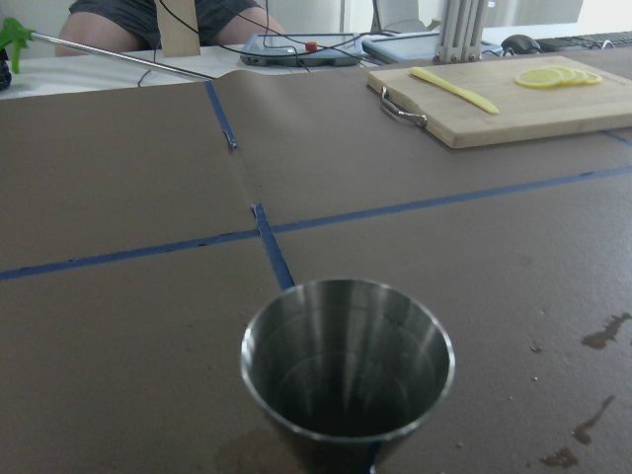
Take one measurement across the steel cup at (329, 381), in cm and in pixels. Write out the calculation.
Real span ≈ 6.6 cm
Edges: (274, 421), (427, 311)
Apparent span = sqrt((427 - 274)^2 + (421 - 311)^2) = 188 px
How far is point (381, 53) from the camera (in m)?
1.10
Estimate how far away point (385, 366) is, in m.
0.18
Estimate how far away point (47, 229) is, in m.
0.35
